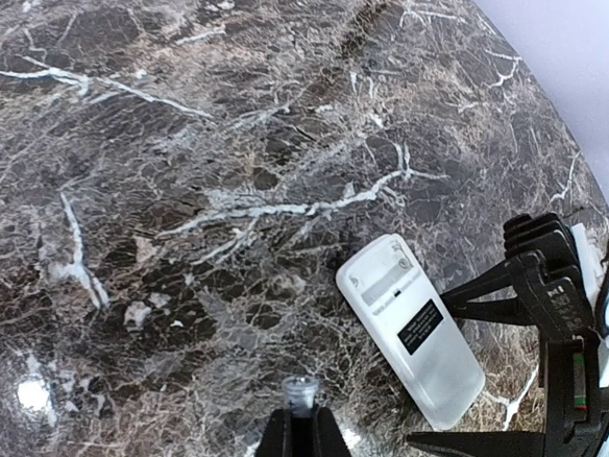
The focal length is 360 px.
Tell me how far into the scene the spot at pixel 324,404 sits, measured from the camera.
About 19.1 centimeters.
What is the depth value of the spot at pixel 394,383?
I'd say 21.1 centimeters.
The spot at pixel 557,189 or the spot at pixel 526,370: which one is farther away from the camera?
It's the spot at pixel 557,189.
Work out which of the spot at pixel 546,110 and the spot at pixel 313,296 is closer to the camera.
The spot at pixel 313,296 is nearer.
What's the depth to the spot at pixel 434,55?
Estimated at 34.7 centimeters.
